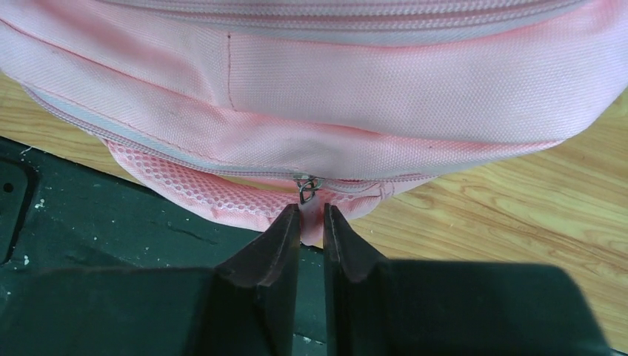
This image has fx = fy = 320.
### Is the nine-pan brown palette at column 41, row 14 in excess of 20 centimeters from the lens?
Not visible.

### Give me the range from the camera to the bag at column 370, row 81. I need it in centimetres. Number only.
8.9

